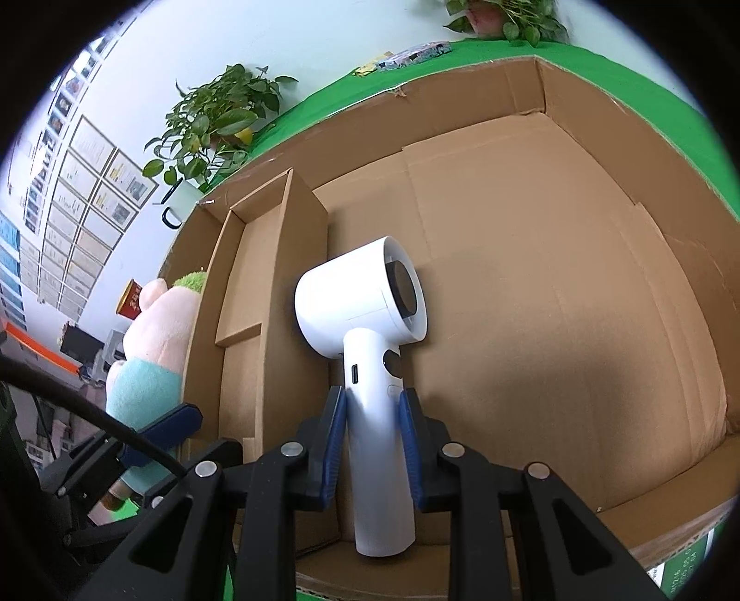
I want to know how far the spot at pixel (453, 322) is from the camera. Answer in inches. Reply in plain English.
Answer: Measured from the camera, the spot at pixel (453, 322) is 6.2 in away.
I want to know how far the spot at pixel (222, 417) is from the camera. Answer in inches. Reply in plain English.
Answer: Measured from the camera, the spot at pixel (222, 417) is 6.2 in away.
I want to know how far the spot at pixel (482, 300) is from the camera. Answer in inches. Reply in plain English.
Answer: Measured from the camera, the spot at pixel (482, 300) is 6.1 in away.
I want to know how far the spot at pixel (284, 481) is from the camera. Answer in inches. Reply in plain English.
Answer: Measured from the camera, the spot at pixel (284, 481) is 2.5 in away.
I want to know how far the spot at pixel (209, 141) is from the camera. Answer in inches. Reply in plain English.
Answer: Measured from the camera, the spot at pixel (209, 141) is 22.0 in away.
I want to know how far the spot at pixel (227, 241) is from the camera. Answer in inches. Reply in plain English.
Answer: Measured from the camera, the spot at pixel (227, 241) is 8.5 in away.
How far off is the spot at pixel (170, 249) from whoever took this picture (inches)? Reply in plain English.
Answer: Looking through the camera, the spot at pixel (170, 249) is about 10.3 in away.
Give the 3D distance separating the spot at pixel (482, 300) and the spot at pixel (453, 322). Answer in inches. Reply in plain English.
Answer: Measured point to point, the spot at pixel (482, 300) and the spot at pixel (453, 322) are 0.9 in apart.
